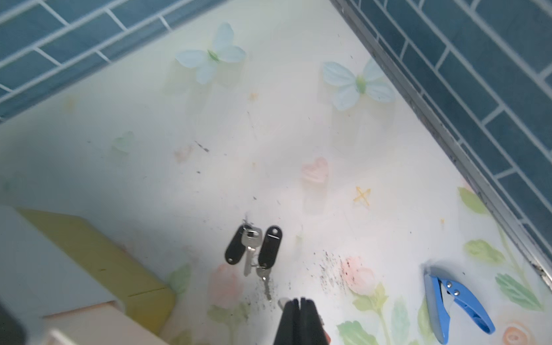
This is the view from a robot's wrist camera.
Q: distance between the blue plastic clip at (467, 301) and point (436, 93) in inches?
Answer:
10.5 inches.
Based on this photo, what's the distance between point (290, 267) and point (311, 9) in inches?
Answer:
15.2 inches.
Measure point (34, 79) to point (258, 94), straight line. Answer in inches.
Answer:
16.3 inches.
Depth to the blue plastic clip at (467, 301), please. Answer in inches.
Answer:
8.2 inches.
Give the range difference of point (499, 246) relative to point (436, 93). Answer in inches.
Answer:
-3.5 inches.
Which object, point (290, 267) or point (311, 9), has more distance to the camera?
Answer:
Point (311, 9).
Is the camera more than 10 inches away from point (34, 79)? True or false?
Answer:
True.
